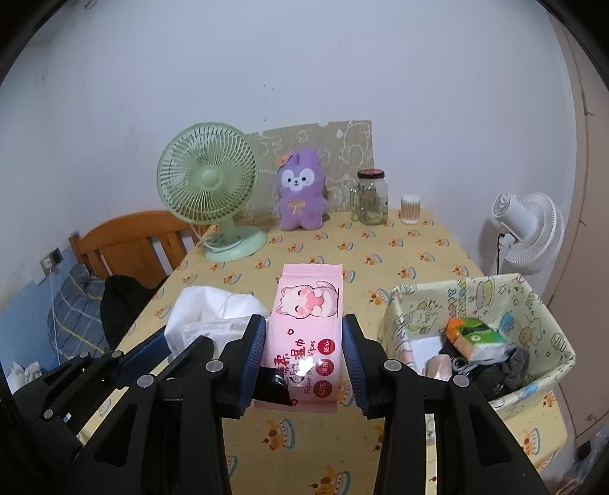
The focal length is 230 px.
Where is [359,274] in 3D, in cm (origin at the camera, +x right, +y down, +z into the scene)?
(10.6, 2.3, 43.1)

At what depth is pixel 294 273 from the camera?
0.148 meters

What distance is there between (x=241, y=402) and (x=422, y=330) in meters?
0.256

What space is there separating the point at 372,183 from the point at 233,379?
56.8cm

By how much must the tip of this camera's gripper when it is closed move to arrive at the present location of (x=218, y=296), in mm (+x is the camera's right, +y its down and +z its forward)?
(-62, -12, 32)

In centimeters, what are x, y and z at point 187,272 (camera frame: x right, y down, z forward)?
(-28.3, 2.5, 52.8)

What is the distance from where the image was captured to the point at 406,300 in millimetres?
237

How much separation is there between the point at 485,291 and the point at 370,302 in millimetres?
185

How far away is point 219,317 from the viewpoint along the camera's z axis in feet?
0.511

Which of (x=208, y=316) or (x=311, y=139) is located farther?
(x=311, y=139)

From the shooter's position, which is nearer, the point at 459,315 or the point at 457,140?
the point at 459,315

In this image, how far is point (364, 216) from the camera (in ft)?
1.966

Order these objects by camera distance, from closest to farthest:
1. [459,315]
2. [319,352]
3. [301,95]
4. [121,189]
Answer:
[319,352]
[459,315]
[301,95]
[121,189]

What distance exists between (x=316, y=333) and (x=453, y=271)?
396 millimetres

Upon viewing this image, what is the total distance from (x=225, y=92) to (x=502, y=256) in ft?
3.320

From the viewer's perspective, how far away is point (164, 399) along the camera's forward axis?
0.199 feet

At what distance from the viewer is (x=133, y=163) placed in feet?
2.107

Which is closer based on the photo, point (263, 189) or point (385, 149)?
point (385, 149)

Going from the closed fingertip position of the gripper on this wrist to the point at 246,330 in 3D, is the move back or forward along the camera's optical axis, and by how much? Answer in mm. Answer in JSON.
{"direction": "back", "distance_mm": 26}

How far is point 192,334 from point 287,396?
0.072m

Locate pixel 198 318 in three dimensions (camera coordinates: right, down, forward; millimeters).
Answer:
(-72, 38, 147)

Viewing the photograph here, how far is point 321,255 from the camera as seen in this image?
20.00 inches

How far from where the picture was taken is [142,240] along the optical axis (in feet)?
2.595

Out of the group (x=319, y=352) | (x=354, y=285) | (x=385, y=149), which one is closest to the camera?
(x=319, y=352)

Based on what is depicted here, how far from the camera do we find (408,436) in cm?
4.5

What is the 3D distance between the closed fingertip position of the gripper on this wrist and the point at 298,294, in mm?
19

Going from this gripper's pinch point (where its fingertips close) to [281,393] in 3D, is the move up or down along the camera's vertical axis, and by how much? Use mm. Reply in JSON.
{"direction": "down", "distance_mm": 27}
